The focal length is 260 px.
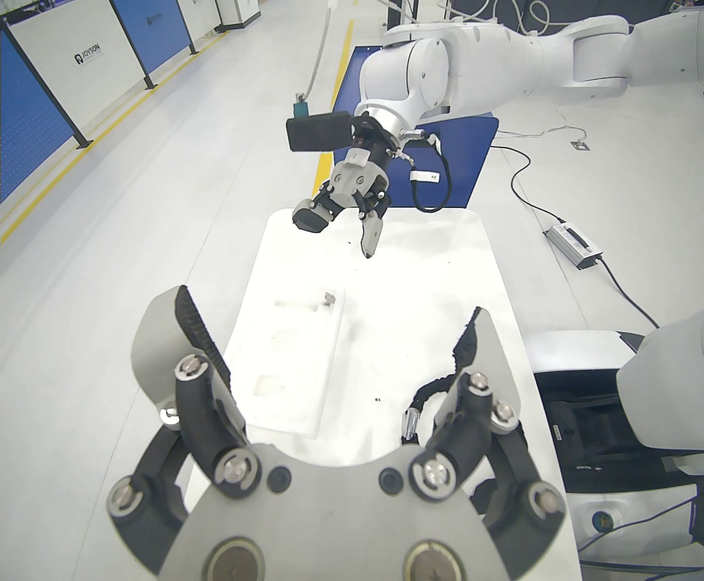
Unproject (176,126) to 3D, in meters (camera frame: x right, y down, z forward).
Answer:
(-1.594, -1.677, 2.506)

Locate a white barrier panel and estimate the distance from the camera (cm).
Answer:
[77,51], 223.0 cm

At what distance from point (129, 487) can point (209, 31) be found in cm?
670.8

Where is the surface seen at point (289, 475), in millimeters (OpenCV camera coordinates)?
(-11, 40, 58)

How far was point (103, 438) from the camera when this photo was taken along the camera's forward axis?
40.48 inches

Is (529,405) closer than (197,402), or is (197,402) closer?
(197,402)

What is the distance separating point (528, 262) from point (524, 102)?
2.121 metres

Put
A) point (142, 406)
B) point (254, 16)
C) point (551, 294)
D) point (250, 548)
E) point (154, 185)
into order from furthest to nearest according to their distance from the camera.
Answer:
point (254, 16)
point (154, 185)
point (551, 294)
point (142, 406)
point (250, 548)

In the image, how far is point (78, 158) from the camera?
2.360m

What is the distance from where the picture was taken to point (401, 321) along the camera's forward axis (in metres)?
0.558

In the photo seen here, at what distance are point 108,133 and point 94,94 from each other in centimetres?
45.5

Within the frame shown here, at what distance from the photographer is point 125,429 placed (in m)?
1.045

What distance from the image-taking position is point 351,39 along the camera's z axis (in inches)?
137.42

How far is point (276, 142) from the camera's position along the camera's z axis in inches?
84.87

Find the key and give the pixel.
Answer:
(327, 299)

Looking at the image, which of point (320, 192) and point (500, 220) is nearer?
point (320, 192)

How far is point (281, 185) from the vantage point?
1837 millimetres

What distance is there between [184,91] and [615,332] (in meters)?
4.403

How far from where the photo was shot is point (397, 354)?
0.518 m

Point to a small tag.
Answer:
[424,176]
